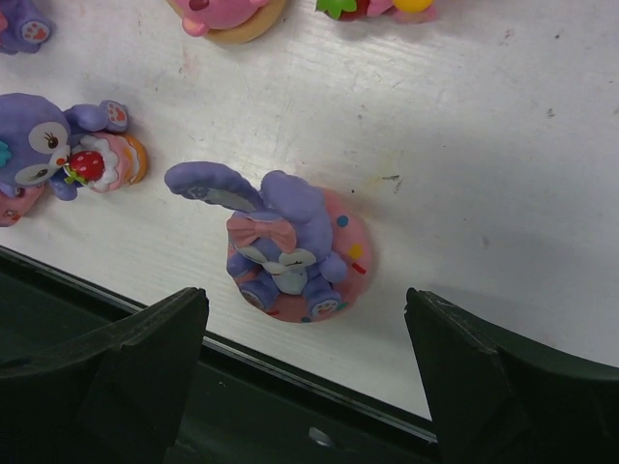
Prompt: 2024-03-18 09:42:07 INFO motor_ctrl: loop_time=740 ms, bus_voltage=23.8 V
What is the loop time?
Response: The loop time is 740 ms.

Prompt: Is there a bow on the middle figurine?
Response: Yes, there is

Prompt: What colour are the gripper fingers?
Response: Black

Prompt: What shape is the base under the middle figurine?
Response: Round, like a disc

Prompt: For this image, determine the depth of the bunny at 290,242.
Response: I'd estimate 4.8 inches.

